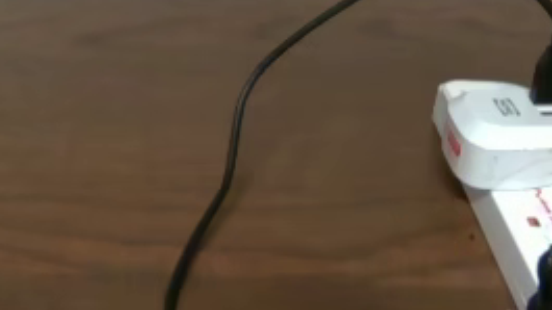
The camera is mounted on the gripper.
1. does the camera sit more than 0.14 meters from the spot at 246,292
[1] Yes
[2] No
[1]
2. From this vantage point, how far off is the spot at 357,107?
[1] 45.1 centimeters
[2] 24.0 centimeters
[1]
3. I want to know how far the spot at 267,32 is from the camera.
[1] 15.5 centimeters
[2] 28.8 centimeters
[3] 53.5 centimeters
[3]
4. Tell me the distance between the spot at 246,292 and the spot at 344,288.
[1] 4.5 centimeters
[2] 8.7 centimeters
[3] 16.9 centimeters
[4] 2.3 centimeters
[1]
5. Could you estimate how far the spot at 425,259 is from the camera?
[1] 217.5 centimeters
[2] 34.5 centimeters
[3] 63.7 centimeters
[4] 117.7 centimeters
[2]
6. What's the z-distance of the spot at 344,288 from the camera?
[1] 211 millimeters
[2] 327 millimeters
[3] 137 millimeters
[2]
